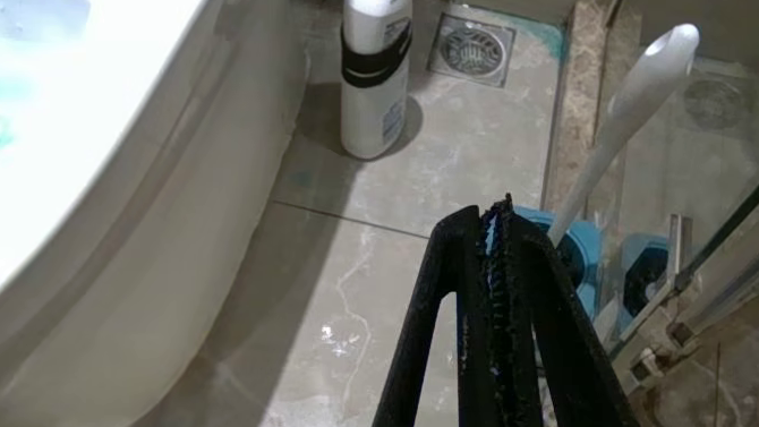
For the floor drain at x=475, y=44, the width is 0.097 meters.
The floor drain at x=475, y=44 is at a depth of 0.962 meters.
